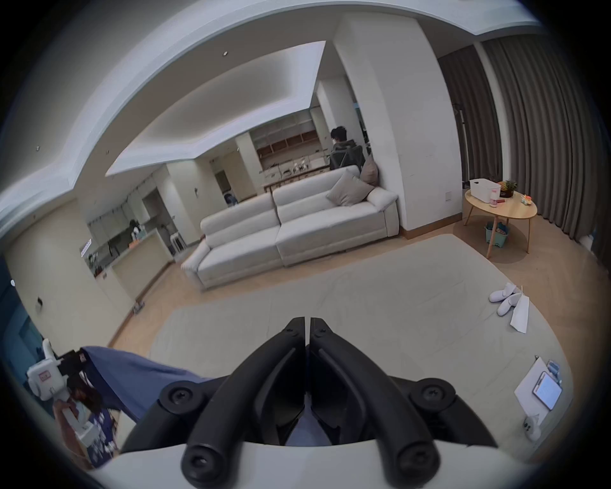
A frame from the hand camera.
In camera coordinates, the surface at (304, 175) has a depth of 10 ft.
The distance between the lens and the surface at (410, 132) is 4 ft.
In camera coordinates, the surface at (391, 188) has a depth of 5 ft.
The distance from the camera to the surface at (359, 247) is 6 ft.
